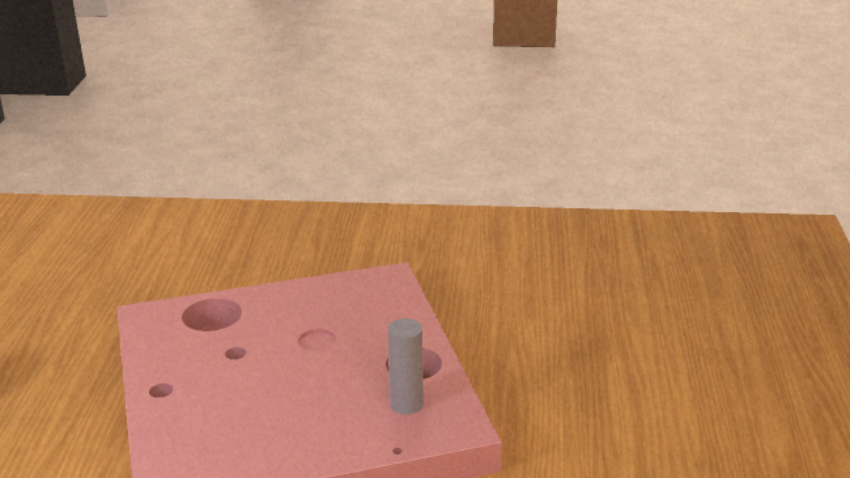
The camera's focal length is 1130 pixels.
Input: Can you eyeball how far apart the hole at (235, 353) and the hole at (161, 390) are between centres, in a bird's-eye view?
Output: Roughly 5.1 centimeters
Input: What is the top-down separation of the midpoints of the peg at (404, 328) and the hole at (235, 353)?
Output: Roughly 11.4 centimeters
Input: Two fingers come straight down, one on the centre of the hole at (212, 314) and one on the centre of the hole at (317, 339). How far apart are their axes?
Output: Roughly 7.4 centimeters
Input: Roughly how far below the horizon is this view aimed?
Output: Roughly 30°
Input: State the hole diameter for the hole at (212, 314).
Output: Roughly 3.7 centimeters
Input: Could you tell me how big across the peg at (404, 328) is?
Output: Roughly 1.9 centimeters
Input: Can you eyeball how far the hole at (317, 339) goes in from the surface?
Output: Roughly 0.3 centimeters
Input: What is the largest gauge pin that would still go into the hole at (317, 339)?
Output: Roughly 2.3 centimeters
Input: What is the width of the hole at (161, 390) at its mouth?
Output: Roughly 1.3 centimeters
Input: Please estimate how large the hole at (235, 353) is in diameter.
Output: Roughly 1.3 centimeters
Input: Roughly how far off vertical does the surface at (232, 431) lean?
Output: Roughly 90°
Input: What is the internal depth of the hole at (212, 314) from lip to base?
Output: Roughly 2.0 centimeters
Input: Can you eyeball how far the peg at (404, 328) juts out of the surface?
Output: Roughly 5.1 centimeters
